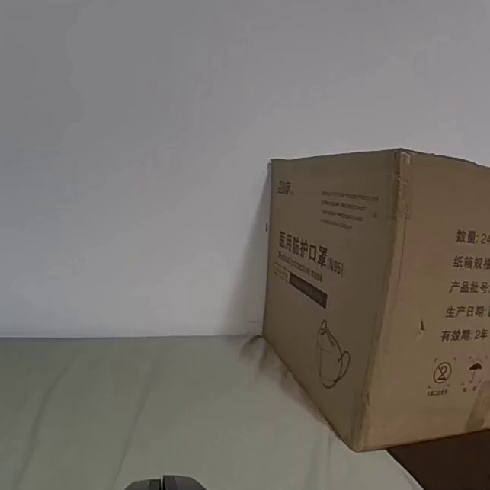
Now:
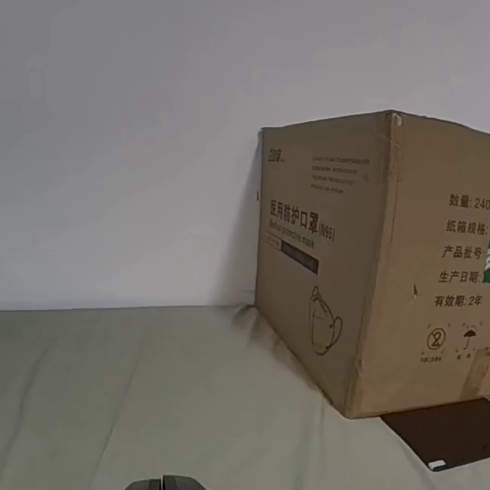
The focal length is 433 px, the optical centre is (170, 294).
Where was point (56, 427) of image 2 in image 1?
[67, 458]
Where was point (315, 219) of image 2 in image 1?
[324, 253]
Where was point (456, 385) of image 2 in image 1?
[461, 417]
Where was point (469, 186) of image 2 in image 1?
[475, 221]
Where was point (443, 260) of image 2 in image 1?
[450, 295]
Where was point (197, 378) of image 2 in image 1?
[206, 410]
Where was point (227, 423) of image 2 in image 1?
[236, 456]
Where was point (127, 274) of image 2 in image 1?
[137, 304]
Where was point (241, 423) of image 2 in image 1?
[249, 456]
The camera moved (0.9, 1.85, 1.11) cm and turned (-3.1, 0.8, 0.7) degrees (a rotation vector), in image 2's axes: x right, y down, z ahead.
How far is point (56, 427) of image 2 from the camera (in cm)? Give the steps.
Match in image 1: (67, 458)
Lens distortion: too large to triangulate
Depth ~ 64.0 cm
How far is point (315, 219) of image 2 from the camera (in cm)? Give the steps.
Match in image 1: (324, 253)
Lens distortion: too large to triangulate
Depth ~ 80.8 cm
